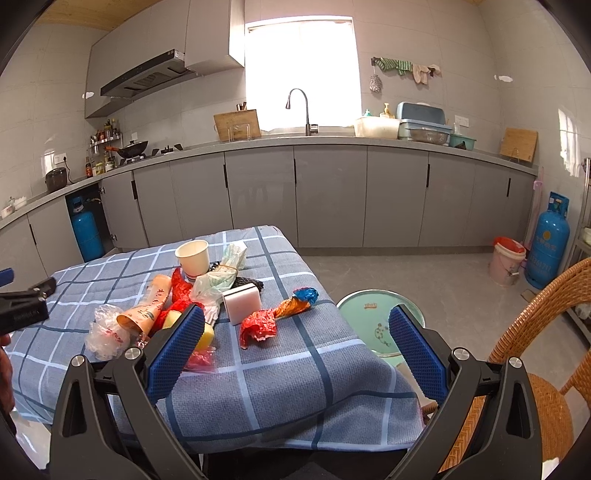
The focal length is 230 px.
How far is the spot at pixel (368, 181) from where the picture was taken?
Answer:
Approx. 1.27 m
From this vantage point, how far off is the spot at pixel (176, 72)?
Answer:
Approx. 1.37 m
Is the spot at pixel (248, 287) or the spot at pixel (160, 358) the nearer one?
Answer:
The spot at pixel (160, 358)
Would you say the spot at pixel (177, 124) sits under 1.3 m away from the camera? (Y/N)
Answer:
N
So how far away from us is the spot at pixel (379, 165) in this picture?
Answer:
Approx. 1.22 m
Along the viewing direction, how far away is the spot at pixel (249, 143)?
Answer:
Approx. 1.23 m
